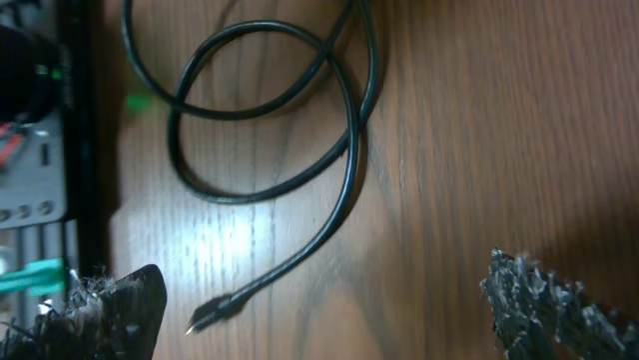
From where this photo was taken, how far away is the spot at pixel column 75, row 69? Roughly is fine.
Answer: 23 cm
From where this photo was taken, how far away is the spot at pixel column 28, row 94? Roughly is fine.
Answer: 20 cm
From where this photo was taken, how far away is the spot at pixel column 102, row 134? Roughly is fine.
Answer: 24 cm
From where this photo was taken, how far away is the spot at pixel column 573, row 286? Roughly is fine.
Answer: 16 cm
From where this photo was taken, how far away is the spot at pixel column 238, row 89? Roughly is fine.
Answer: 21 cm
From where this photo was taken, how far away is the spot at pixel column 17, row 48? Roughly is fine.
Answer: 20 cm
